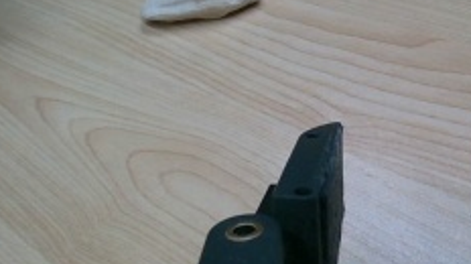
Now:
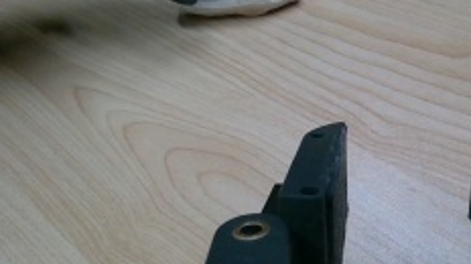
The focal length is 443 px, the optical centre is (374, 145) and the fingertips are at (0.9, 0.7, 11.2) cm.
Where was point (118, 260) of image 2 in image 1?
[81, 262]
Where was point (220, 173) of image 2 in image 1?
[182, 172]
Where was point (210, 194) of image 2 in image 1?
[172, 192]
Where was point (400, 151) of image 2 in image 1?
[356, 139]
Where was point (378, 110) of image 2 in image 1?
[336, 102]
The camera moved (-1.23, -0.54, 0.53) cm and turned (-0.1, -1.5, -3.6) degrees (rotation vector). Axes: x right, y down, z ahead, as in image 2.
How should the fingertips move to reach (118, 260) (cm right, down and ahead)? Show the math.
Same point in image 1: (81, 262)
Lens distortion: small
Without the rotation = (81, 262) rotated by (0.1, 1.5, 3.6) degrees = (91, 241)
Shift in x = 91 − 118 = -27 px
Pixels from centre = 91 − 374 = -283 px
Depth = (focal length × move right − pixels from centre × move ahead) ÷ shift = (443 × (-1.23) − (-283) × 0.53) ÷ (-27) = (-544.89 − (-149.99)) ÷ (-27) = -394.9 ÷ (-27) = 14.6 cm
Right of the camera = (x − centre x) × depth ÷ focal length = (118 − 374) × 14.6 ÷ 443 = -8.4 cm
Down from the camera = (y − centre y) × depth ÷ focal length = (260 − 145) × 14.6 ÷ 443 = 3.8 cm
Offset = (right, down, depth) − fingertips = (-8.4, 3.8, 14.6) − (0.9, 0.7, 11.2) = (-9.3, 3.1, 3.4) cm
Between the fingers? no
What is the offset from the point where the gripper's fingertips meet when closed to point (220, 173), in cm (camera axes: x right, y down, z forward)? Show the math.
Same point in image 1: (182, 172)
Lens distortion: small
Without the rotation = (182, 172) rotated by (0.1, 1.5, 3.6) degrees = (194, 159)
Shift in x = 194 − 220 = -26 px
Pixels from centre = 194 − 374 = -180 px
Depth = (focal length × move right − pixels from centre × move ahead) ÷ shift = (443 × (-1.23) − (-180) × 0.53) ÷ (-26) = (-544.89 − (-95.4)) ÷ (-26) = -449.49 ÷ (-26) = 17.3 cm
Right of the camera = (x − centre x) × depth ÷ focal length = (220 − 374) × 17.3 ÷ 443 = -6.0 cm
Down from the camera = (y − centre y) × depth ÷ focal length = (173 − 145) × 17.3 ÷ 443 = 1.1 cm
Offset = (right, down, depth) − fingertips = (-6.0, 1.1, 17.3) − (0.9, 0.7, 11.2) = (-6.9, 0.4, 6.1) cm
Between the fingers? no
